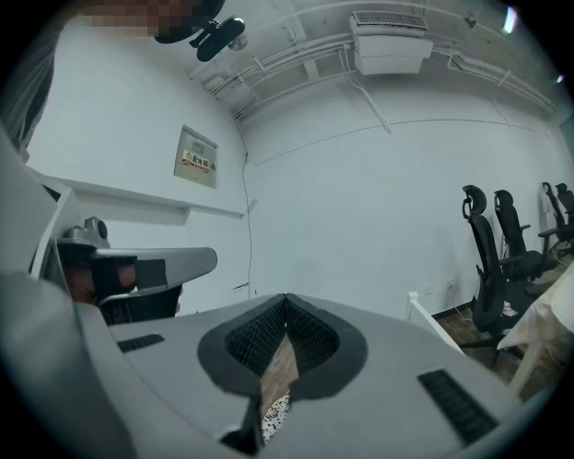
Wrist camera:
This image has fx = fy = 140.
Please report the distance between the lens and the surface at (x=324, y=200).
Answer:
Around 128.0 cm
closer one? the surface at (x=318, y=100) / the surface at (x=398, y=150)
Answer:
The surface at (x=398, y=150)
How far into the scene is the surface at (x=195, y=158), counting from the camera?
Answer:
Around 102.2 cm
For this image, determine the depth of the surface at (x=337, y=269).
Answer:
Around 121.5 cm
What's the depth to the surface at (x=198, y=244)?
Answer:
Around 99.1 cm
